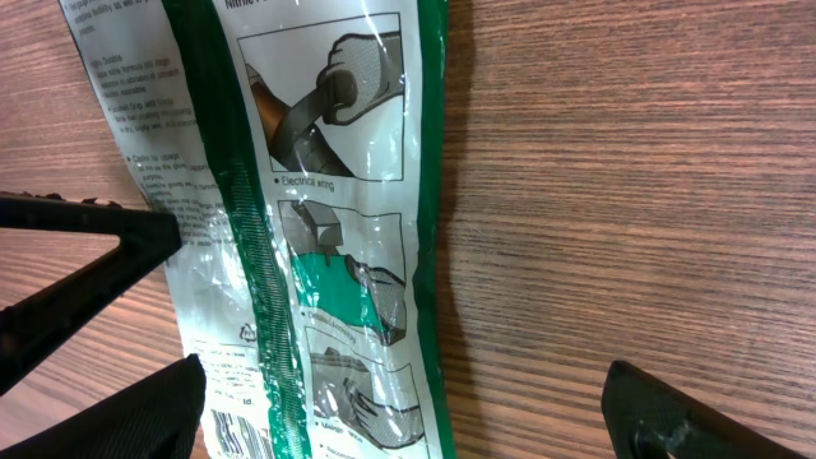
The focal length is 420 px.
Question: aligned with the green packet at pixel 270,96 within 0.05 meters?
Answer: no

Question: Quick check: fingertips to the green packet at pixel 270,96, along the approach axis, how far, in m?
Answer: 0.05

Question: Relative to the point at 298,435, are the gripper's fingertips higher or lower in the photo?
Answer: higher

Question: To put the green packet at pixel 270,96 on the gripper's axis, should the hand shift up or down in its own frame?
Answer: up

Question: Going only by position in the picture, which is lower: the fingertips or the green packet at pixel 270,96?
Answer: the fingertips

